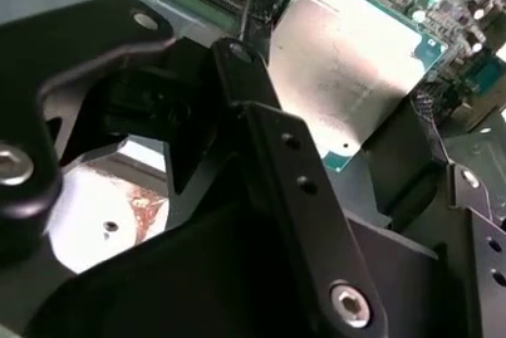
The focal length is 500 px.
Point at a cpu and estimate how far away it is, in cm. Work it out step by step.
Pixel: (340, 48)
Edge pixels: (281, 13), (392, 110)
Size in pixels = √((392 - 281)² + (110 - 13)²) = 147 px
True size ≈ 4.4 cm
Depth = focal length × true size / size in pixels = 500 × 4.4 / 147 = 15.0 cm
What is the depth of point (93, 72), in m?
0.090
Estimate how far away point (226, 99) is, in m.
0.100
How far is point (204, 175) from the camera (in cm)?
10.4
